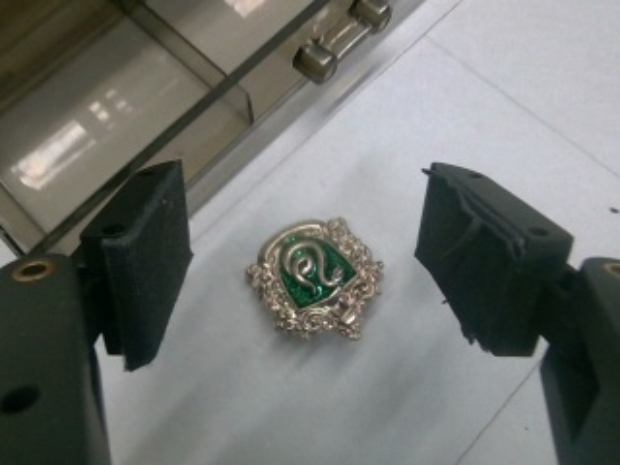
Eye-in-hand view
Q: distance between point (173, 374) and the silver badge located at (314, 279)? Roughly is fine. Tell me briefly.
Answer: Close to 5 centimetres.
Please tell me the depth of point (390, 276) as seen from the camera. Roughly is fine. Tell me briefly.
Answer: The depth is 13 centimetres.
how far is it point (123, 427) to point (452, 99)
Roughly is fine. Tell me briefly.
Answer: I'd say 14 centimetres.
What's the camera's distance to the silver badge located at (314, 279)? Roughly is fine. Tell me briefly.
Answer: It's roughly 12 centimetres from the lens.
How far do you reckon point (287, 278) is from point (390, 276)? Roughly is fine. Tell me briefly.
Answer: Roughly 3 centimetres in a straight line.
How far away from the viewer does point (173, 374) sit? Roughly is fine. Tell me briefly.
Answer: Close to 12 centimetres.
